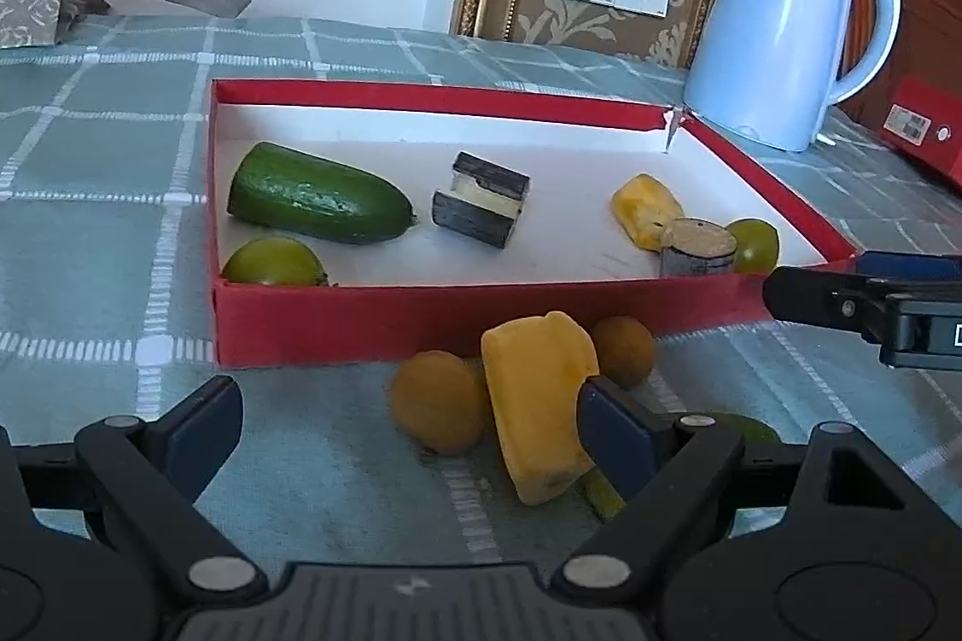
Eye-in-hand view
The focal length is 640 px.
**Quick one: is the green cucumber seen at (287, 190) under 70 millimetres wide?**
Yes.

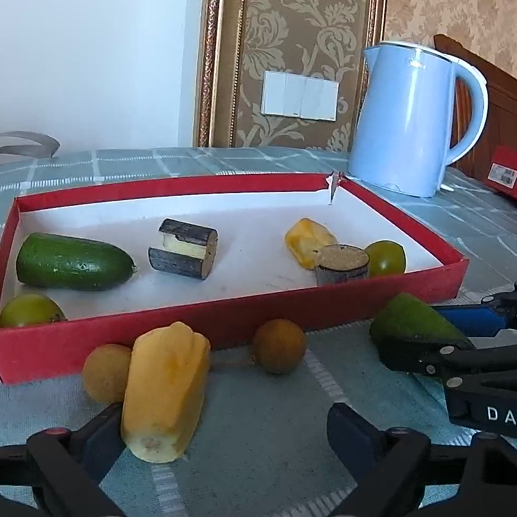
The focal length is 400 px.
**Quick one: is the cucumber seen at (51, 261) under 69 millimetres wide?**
Yes.

